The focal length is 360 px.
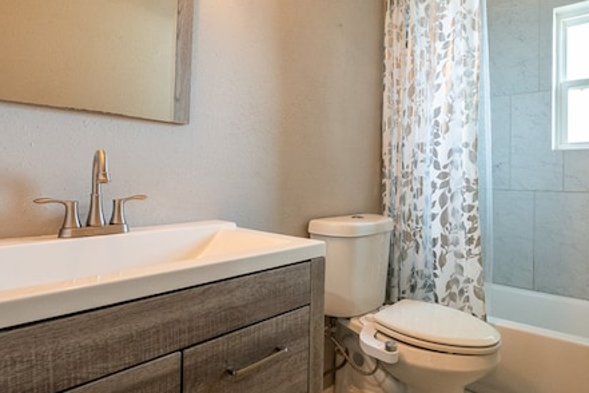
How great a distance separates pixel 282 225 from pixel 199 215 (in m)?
0.35

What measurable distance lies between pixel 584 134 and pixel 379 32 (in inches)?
55.0

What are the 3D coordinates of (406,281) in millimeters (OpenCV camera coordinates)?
(567, 419, 1743)

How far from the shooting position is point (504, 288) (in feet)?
7.10

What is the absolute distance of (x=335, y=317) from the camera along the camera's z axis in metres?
1.53

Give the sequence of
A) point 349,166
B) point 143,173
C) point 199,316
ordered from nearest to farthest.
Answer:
point 199,316 < point 143,173 < point 349,166

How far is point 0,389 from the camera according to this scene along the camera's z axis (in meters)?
0.54

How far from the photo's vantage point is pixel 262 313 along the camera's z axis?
2.64 ft

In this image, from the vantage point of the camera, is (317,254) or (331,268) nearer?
(317,254)

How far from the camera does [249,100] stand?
133 cm

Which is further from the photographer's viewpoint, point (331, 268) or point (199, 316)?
point (331, 268)

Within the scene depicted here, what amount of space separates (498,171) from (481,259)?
0.99 metres

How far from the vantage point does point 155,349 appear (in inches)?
26.0

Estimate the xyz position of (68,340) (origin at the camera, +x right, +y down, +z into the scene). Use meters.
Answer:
(-0.32, 0.20, 0.58)

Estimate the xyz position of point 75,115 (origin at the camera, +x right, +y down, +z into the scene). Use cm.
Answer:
(-55, -21, 101)

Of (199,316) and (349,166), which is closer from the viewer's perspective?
(199,316)

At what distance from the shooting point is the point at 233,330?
0.76 metres

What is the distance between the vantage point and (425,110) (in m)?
1.65

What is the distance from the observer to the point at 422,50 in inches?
65.2

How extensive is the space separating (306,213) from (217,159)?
46 cm

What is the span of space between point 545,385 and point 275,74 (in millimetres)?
1729

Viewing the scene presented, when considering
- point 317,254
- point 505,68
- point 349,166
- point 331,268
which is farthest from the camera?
point 505,68

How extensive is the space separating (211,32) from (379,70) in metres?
0.98
